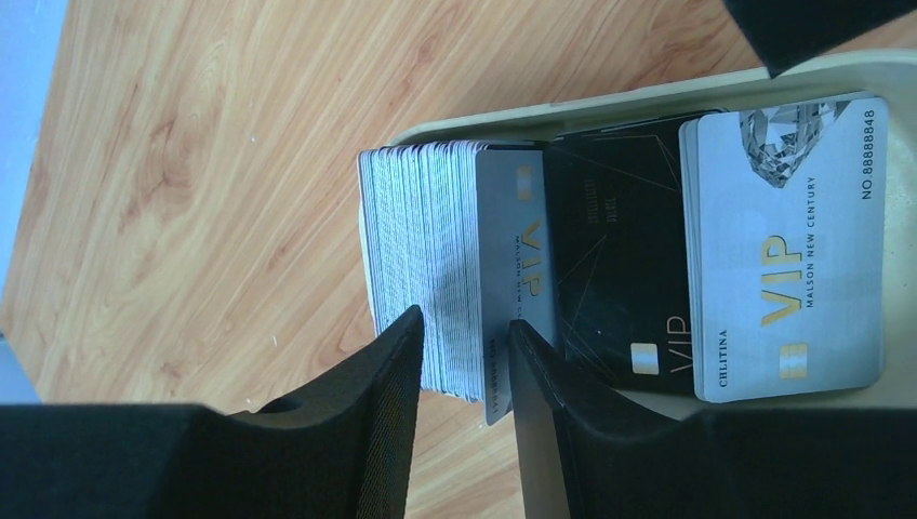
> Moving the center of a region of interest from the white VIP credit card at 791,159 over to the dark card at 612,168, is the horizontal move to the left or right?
left
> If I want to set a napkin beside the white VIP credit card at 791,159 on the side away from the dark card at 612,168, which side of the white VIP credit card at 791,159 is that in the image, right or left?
right
